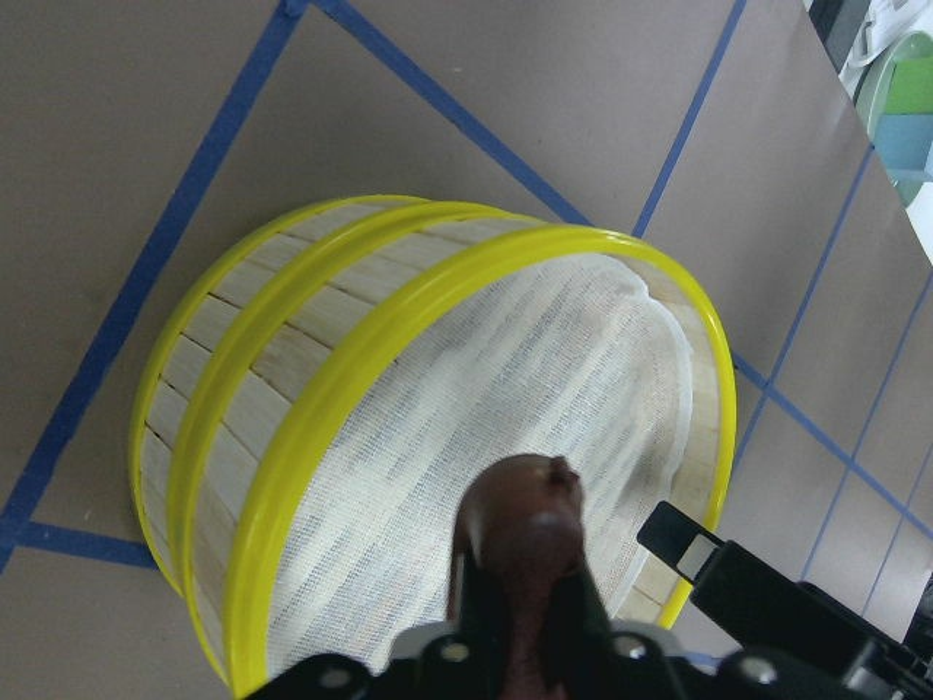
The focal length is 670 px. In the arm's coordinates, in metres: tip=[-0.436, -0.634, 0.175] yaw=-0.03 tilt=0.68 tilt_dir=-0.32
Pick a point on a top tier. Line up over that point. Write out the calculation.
Top tier: at (365, 334)
Where the gripper would land: (353, 469)
Offset right in the image ≈ -0.010 m
Offset up in the image ≈ 0.055 m
Image right, in the arm's axes = (cos(yaw), sin(yaw)) = (cos(-0.03), sin(-0.03)) = (1.000, -0.030)
Image up, in the arm's axes = (-sin(yaw), cos(yaw)) = (0.030, 1.000)
Move = offset right · image right + offset up · image up = -0.010 · (1.000, -0.030) + 0.055 · (0.030, 1.000) = (-0.008, 0.055) m
Goal = tip + move = (-0.436, -0.634) + (-0.008, 0.055) = (-0.444, -0.579) m
Length of the move = √((-0.008)² + 0.055²) = 0.056 m
Lined up before the move (within 0.02 m)? 0.056 ≥ 0.02, so no
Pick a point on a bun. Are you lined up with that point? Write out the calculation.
Bun: at (525, 528)
Where the gripper would land: (353, 469)
Offset right in the image ≈ -0.010 m (measured in the arm's xy plane; from this camera angle, the point appears right of the landing spot)
Offset up in the image ≈ 0.027 m (measured in the arm's xy plane; from this camera angle, the point appears below the landing spot)
Image right, in the arm's axes = (cos(yaw), sin(yaw)) = (cos(-0.03), sin(-0.03)) = (1.000, -0.030)
Image up, in the arm's axes = (-sin(yaw), cos(yaw)) = (0.030, 1.000)
Move = offset right · image right + offset up · image up = -0.010 · (1.000, -0.030) + 0.027 · (0.030, 1.000) = (-0.009, 0.027) m
Goal = tip + move = (-0.436, -0.634) + (-0.009, 0.027) = (-0.445, -0.607) m
Length of the move = √((-0.009)² + 0.027²) = 0.028 m
Lined up (within 0.02 m)? 0.028 ≥ 0.02, so no
